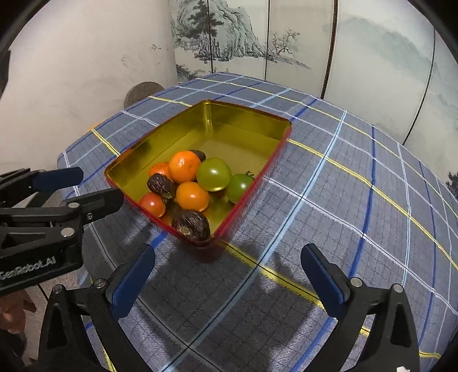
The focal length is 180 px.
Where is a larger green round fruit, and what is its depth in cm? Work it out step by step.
Position in the image: (214, 174)
Edges: (199, 166), (229, 183)
Size in the image = sqrt((229 - 199)**2 + (183 - 166)**2) = 34 px
Real size ~ 3.7 cm
Distance = focal length * real size / size in the image = 180 * 3.7 / 34 = 19.6 cm
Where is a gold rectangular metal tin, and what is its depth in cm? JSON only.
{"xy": [160, 134], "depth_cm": 25.8}
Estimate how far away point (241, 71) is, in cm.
108.5
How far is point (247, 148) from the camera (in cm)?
28.4
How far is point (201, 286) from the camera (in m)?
0.156
